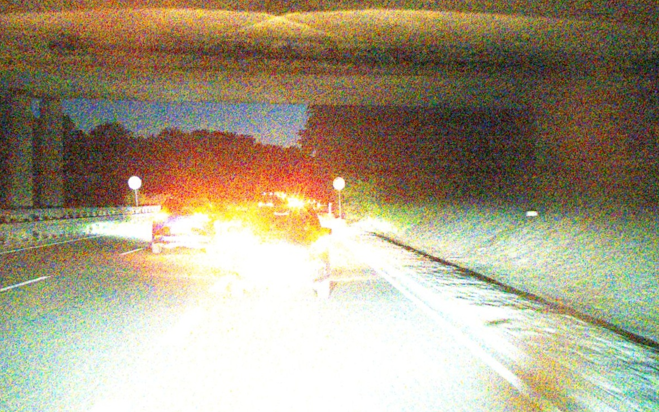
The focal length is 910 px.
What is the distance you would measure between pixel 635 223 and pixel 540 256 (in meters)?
3.07

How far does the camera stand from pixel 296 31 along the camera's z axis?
2343 cm

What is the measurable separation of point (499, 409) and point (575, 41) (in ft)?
67.0

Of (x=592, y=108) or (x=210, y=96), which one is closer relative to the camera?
(x=210, y=96)

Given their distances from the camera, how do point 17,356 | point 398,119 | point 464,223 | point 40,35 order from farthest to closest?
point 398,119 > point 464,223 > point 40,35 > point 17,356

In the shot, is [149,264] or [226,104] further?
[226,104]

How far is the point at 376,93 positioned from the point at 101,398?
104 feet

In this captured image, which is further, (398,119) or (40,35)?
(398,119)

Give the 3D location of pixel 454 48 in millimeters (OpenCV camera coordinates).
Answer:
(3723, -4477, 27290)

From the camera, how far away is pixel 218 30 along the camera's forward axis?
75.6ft

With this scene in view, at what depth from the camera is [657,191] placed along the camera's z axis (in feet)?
75.3

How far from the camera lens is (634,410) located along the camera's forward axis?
6717 mm

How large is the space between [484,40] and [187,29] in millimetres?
8298

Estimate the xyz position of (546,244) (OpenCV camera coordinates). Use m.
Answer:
(5.81, 0.97, 24.58)

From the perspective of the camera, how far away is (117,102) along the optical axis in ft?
142

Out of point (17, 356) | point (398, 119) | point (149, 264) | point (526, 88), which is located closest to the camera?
point (17, 356)

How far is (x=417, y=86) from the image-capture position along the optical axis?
33811 millimetres

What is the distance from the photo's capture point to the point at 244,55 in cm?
2758

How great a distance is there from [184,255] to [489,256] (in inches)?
359

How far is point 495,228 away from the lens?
32147 millimetres

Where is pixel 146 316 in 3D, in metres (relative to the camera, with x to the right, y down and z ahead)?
(-2.51, 1.44, 12.43)

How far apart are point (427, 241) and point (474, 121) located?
20.6 m

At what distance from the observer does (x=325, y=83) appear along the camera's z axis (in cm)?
3224
